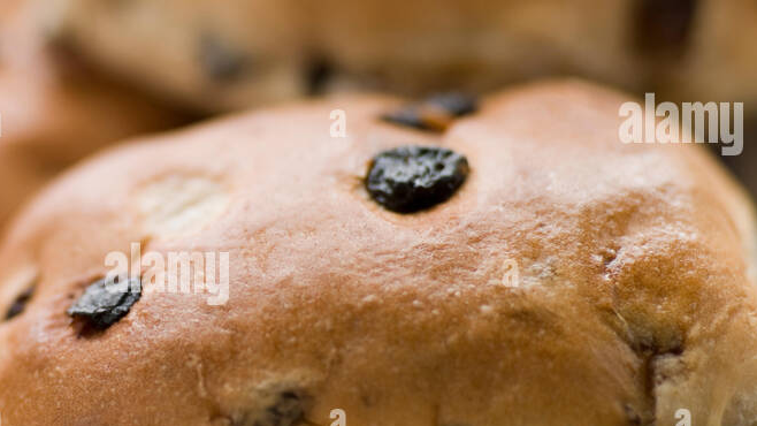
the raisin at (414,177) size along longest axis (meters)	0.012
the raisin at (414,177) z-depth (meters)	0.267
